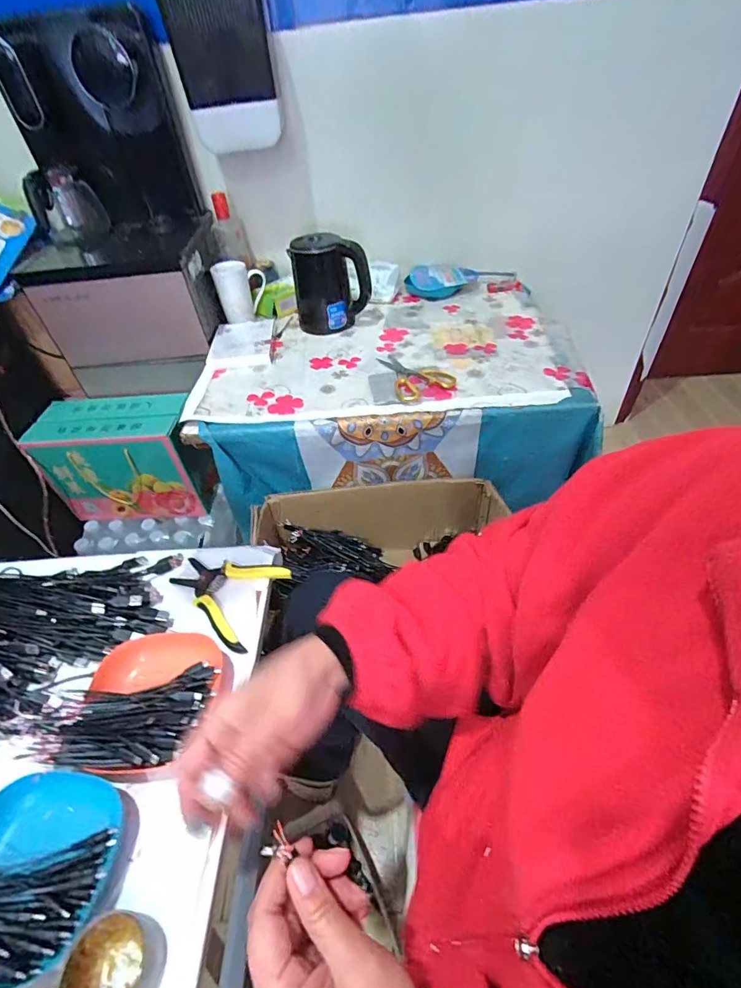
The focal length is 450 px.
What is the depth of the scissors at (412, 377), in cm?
85.3
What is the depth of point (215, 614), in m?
0.556
